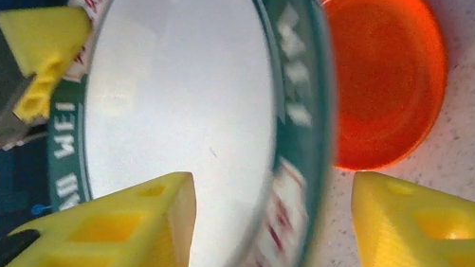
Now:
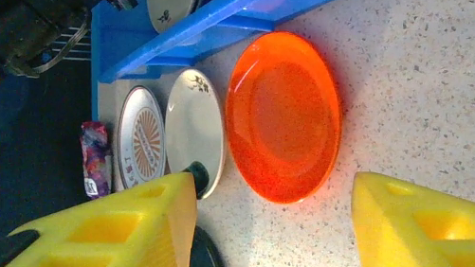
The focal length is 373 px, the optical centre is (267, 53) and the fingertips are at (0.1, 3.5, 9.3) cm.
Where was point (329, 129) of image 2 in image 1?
[421, 90]
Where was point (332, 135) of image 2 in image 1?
[426, 98]
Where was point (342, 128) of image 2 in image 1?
[444, 91]
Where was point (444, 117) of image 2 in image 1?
out of view
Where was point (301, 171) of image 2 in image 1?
[374, 137]
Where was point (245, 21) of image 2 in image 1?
out of view
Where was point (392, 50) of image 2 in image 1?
out of view
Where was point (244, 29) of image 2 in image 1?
out of view
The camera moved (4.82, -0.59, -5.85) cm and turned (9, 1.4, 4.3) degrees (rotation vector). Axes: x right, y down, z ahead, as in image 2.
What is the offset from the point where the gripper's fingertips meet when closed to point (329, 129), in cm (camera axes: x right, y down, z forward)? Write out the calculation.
Match in image 1: (421, 90)
Lens distortion: small
Corrected for the turn = (421, 90) rotated by (-9, -1.4, -4.3) degrees = (419, 138)
Shift in x = 419 - 329 = 90 px
Pixels from centre = 419 - 267 = 152 px
Depth = (focal length * move right - pixels from centre * move ahead) / shift = (373 * 4.82 - 152 * (-5.85)) / 90 = (1797.86 - (-889.2)) / 90 = 2687.06 / 90 = 29.9 cm
Right of the camera = (x - centre x) * depth / focal length = (329 - 267) * 29.9 / 373 = 5.0 cm
Down from the camera = (y - centre y) * depth / focal length = (129 - 53) * 29.9 / 373 = 6.1 cm
Offset = (right, down, depth) - fingertips = (5.0, 6.1, 29.9) - (0.1, 3.5, 9.3) = (4.9, 2.6, 20.6) cm
Between the fingers? no
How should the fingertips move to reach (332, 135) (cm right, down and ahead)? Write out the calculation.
Match in image 1: (426, 98)
Lens distortion: small
Corrected for the turn = (426, 98) rotated by (-9, -1.4, -4.3) degrees = (425, 146)
Shift in x = 425 - 332 = 93 px
Pixels from centre = 425 - 267 = 158 px
Depth = (focal length * move right - pixels from centre * move ahead) / shift = (373 * 4.82 - 158 * (-5.85)) / 93 = (1797.86 - (-924.3)) / 93 = 2722.16 / 93 = 29.3 cm
Right of the camera = (x - centre x) * depth / focal length = (332 - 267) * 29.3 / 373 = 5.1 cm
Down from the camera = (y - centre y) * depth / focal length = (135 - 53) * 29.3 / 373 = 6.4 cm
Offset = (right, down, depth) - fingertips = (5.1, 6.4, 29.3) - (0.1, 3.5, 9.3) = (5.0, 2.9, 20.0) cm
Between the fingers? no
